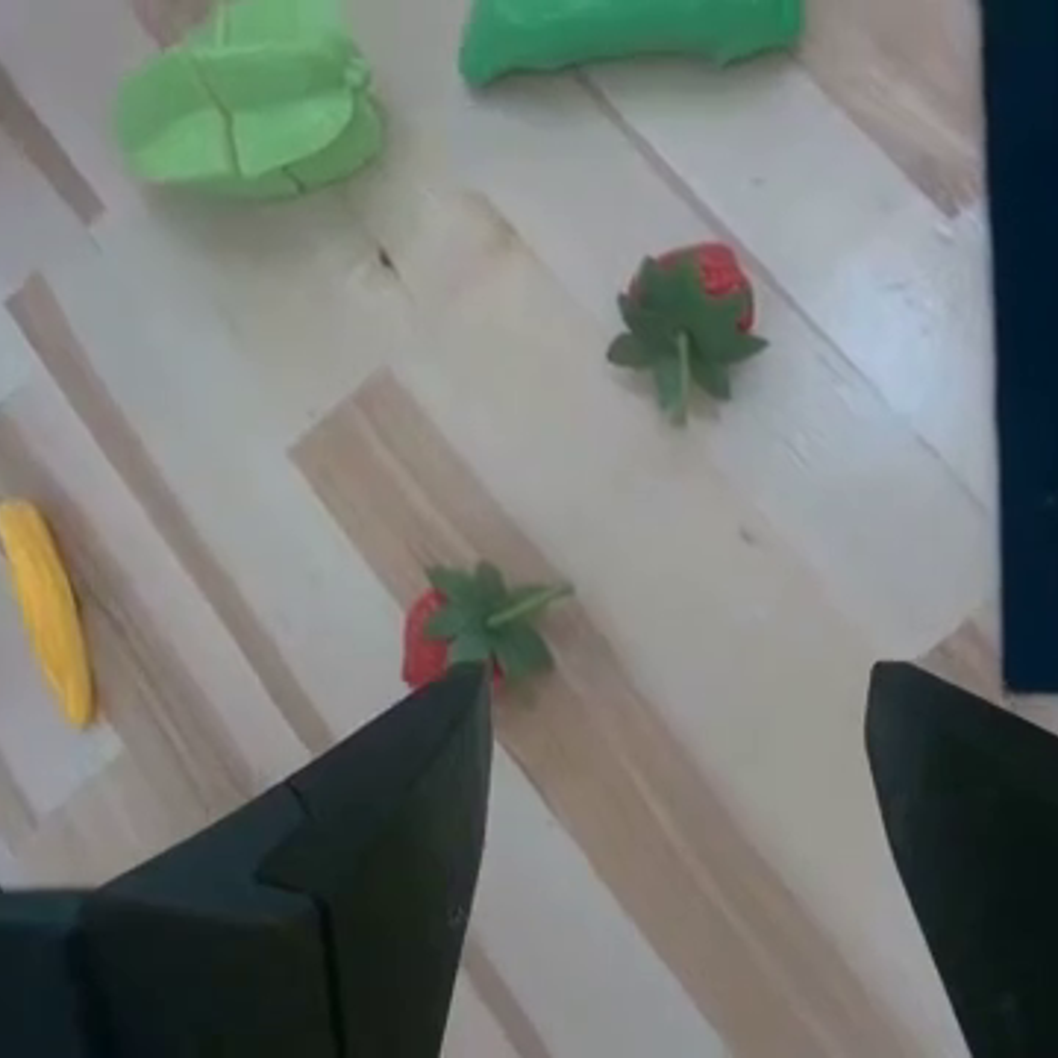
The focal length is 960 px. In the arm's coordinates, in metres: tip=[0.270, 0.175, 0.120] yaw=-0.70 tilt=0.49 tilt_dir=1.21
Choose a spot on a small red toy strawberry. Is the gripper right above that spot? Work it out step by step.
Small red toy strawberry: at (474, 615)
Spot straight below the gripper: (730, 662)
Error right in the image ≈ -0.059 m
Error up in the image ≈ 0.011 m
Image right, in the arm's axes = (cos(yaw), sin(yaw)) = (cos(-0.70), sin(-0.70)) = (0.765, -0.644)
Image up, in the arm's axes = (-sin(yaw), cos(yaw)) = (0.644, 0.765)
Move = error right * image right + error up * image up = -0.059 * (0.765, -0.644) + 0.011 * (0.644, 0.765) = (-0.038, 0.046) m
New position = tip + move = (0.270, 0.175) + (-0.038, 0.046) = (0.232, 0.221) m
Length of the move = sqrt((-0.038)^2 + 0.046^2) = 0.060 m
Lined up (within 0.02 m)? 0.060 >= 0.02, so no
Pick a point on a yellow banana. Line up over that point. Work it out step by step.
Yellow banana: at (42, 586)
Spot straight below the gripper: (730, 662)
Error right in the image ≈ -0.191 m
Error up in the image ≈ 0.020 m
Image right, in the arm's axes = (cos(yaw), sin(yaw)) = (cos(-0.70), sin(-0.70)) = (0.765, -0.644)
Image up, in the arm's axes = (-sin(yaw), cos(yaw)) = (0.644, 0.765)
Move = error right * image right + error up * image up = -0.191 * (0.765, -0.644) + 0.020 * (0.644, 0.765) = (-0.133, 0.138) m
New position = tip + move = (0.270, 0.175) + (-0.133, 0.138) = (0.137, 0.313) m
Length of the move = sqrt((-0.133)^2 + 0.138^2) = 0.192 m
Lined up already (within 0.02 m)? 0.192 >= 0.02, so no
